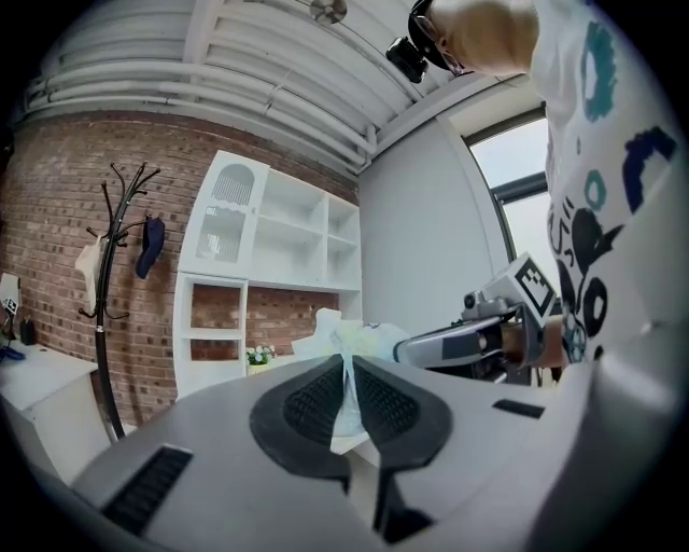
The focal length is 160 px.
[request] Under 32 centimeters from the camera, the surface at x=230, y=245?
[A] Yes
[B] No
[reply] [B]
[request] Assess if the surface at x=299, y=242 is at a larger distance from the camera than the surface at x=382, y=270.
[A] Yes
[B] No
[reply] [B]
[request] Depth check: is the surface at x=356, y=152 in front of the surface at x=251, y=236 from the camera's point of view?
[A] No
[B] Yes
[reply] [A]
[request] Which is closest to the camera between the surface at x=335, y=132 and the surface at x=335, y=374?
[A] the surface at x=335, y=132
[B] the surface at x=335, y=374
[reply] [B]
